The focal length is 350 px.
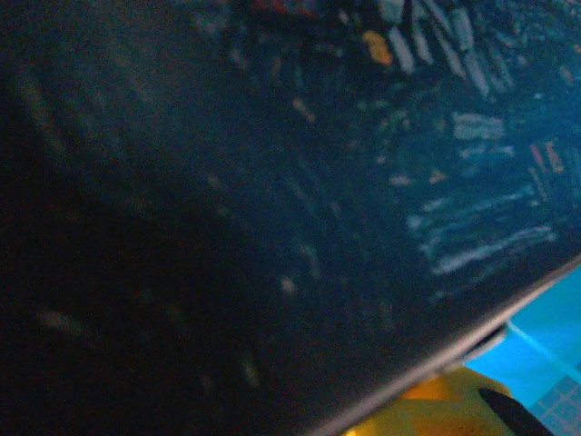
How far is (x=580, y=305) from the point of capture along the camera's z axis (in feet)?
1.993

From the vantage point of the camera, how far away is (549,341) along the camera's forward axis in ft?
2.101

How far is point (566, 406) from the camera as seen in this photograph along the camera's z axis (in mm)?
645

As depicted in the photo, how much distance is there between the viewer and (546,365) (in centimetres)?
65.8

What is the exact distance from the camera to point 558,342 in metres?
0.639

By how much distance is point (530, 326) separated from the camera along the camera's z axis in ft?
2.086
